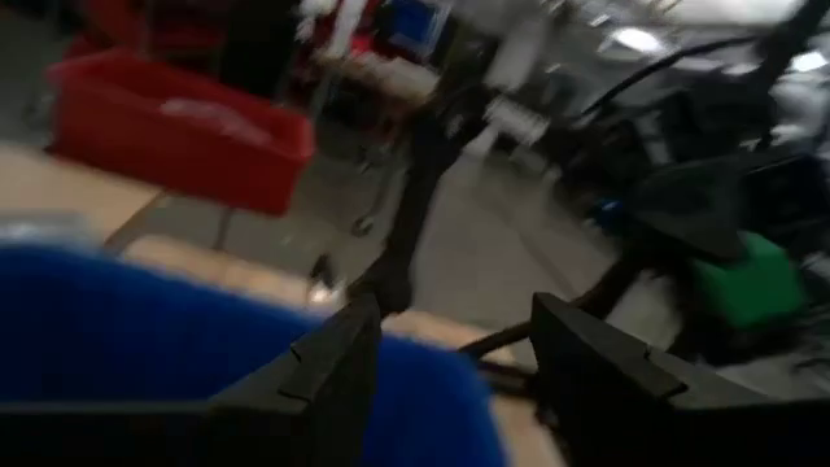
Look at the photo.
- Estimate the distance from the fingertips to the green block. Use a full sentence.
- The green block sits 240 millimeters from the gripper's fingertips.
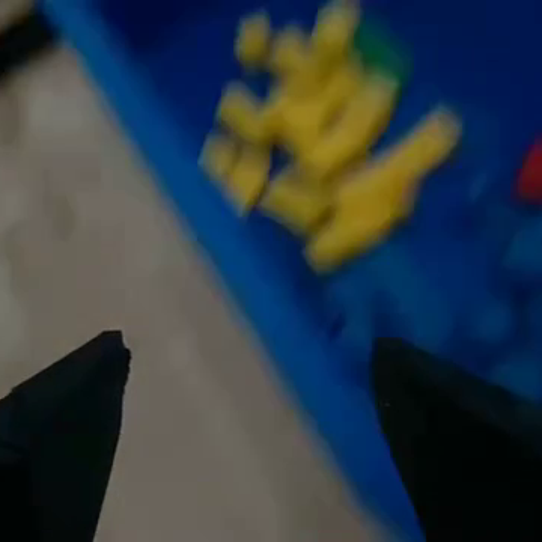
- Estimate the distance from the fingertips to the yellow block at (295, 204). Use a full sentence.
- The yellow block at (295, 204) sits 318 millimeters from the gripper's fingertips.
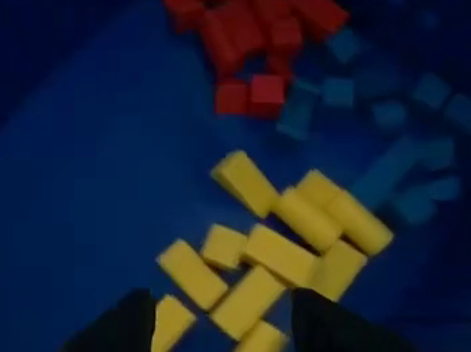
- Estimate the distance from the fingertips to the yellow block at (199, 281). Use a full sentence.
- The yellow block at (199, 281) sits 270 millimeters from the gripper's fingertips.
